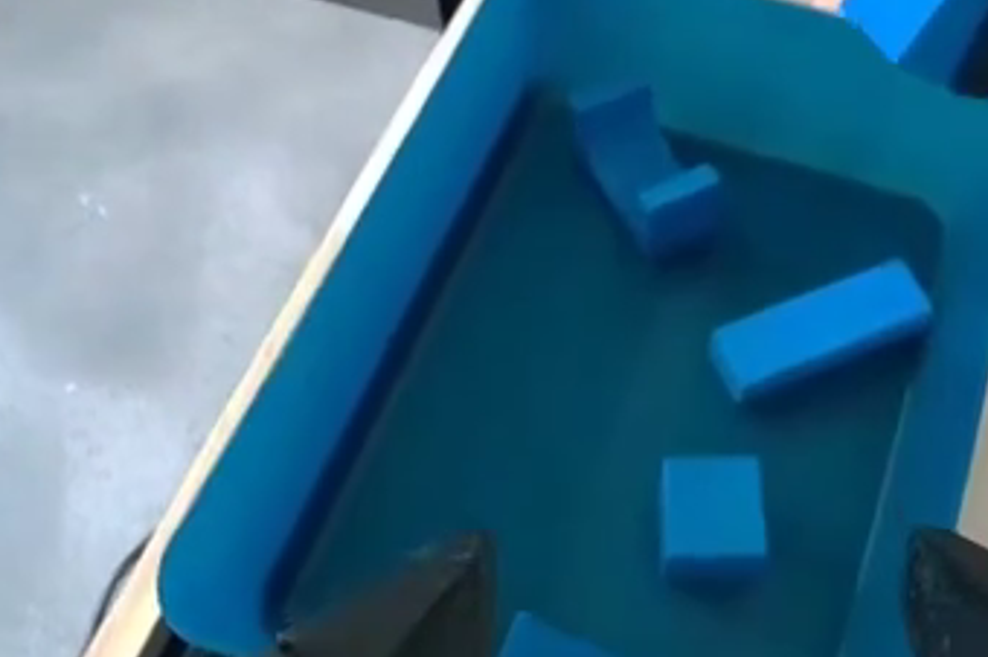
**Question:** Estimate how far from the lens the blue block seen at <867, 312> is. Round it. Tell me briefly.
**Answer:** Maybe 32 centimeters.

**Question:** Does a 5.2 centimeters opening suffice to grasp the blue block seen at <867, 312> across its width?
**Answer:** yes

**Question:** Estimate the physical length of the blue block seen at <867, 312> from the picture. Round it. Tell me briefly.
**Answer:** About 8 centimeters, I think.

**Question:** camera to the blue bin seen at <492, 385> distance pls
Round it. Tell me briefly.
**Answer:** Somewhere near 33 centimeters.

